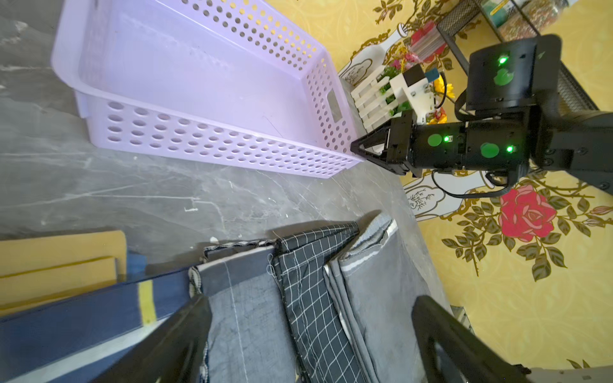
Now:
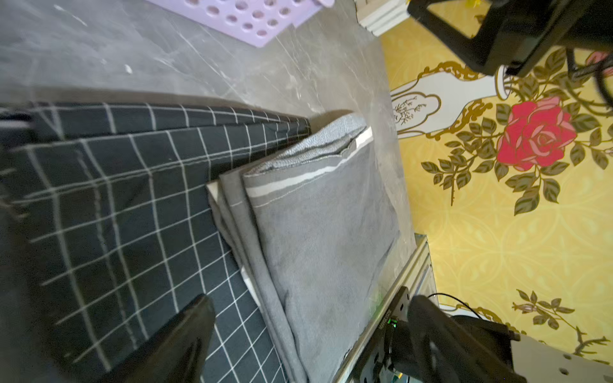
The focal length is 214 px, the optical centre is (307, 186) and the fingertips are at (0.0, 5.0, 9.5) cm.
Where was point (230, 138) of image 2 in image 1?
[329, 242]
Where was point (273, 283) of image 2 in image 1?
[357, 322]
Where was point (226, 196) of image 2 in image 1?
[333, 271]
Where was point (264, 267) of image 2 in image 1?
[351, 312]
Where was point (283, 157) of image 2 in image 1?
[352, 249]
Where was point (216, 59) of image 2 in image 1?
[312, 200]
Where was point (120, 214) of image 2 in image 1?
[302, 280]
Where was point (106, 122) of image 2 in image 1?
[296, 242]
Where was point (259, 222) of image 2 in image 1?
[348, 285]
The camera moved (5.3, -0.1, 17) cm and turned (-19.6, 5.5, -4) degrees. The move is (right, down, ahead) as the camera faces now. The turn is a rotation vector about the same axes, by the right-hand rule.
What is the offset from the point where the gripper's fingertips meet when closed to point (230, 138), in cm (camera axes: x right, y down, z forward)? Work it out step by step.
Same point in image 1: (329, 242)
Lens distortion: small
With the camera's turn undone = (329, 242) rotated by (19.6, -5.5, 4) degrees = (307, 168)
Disparity in x = 307 - 230 = 77 px
Pixels from centre = 307 - 307 = 0 px
Depth = (focal length * move right - pixels from centre * move ahead) / disparity = (214 * 5.3 - 0 * 17) / 77 = (1134.2 - 0) / 77 = 1134.2 / 77 = 14.7 cm
Right of the camera: about -5.3 cm
Down from the camera: about -3.0 cm
Offset = (right, down, depth) - fingertips = (-5.3, -3.0, 14.7) - (0.0, 5.0, 9.5) = (-5.3, -8.0, 5.2) cm
Between the fingers? no
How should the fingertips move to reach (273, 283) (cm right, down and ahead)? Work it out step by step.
Same point in image 1: (357, 322)
Lens distortion: small
With the camera's turn undone = (357, 322) rotated by (19.6, -5.5, 4) degrees = (325, 236)
Disparity in x = 325 - 273 = 52 px
Pixels from centre = 325 - 307 = 18 px
Depth = (focal length * move right - pixels from centre * move ahead) / disparity = (214 * 5.3 - 18 * 17) / 52 = (1134.2 - 306) / 52 = 828.2 / 52 = 15.9 cm
Right of the camera: about -2.6 cm
Down from the camera: about 6.7 cm
Offset = (right, down, depth) - fingertips = (-2.6, 6.7, 15.9) - (0.0, 5.0, 9.5) = (-2.6, 1.7, 6.4) cm
Between the fingers? no
